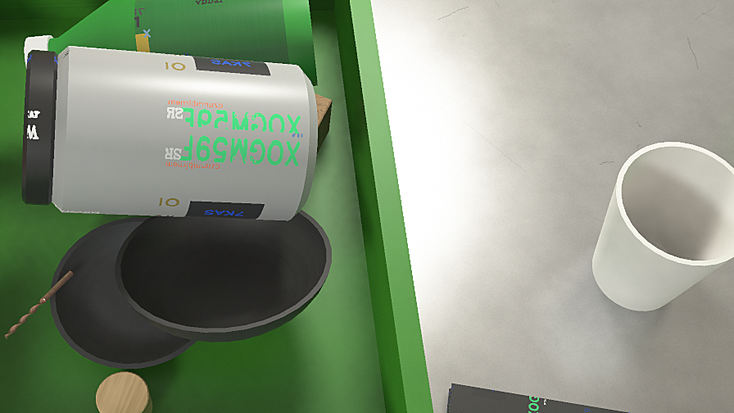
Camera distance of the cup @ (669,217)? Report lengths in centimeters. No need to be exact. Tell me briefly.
63 cm or so.

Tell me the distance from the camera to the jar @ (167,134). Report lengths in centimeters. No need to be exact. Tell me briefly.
Looks like 51 cm.

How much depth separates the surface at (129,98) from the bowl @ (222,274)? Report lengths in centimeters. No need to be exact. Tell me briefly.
Looks like 8 cm.

